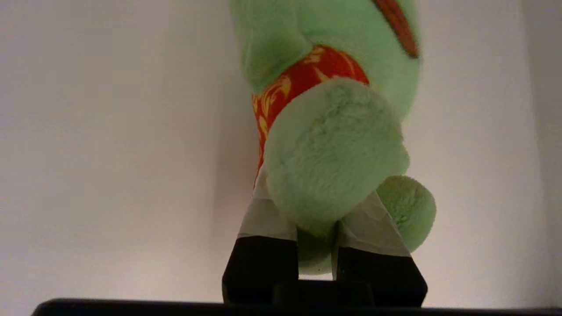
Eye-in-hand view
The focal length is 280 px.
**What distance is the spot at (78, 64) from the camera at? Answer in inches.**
6.5 in or so.

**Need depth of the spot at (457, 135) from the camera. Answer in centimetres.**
Its depth is about 22.0 cm.

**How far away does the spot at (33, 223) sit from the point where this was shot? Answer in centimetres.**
Around 14.8 cm.

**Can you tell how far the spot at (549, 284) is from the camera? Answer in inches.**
Roughly 8.5 in from the viewpoint.

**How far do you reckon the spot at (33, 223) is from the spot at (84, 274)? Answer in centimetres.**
Just about 3.8 cm.

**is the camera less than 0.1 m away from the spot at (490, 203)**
No.

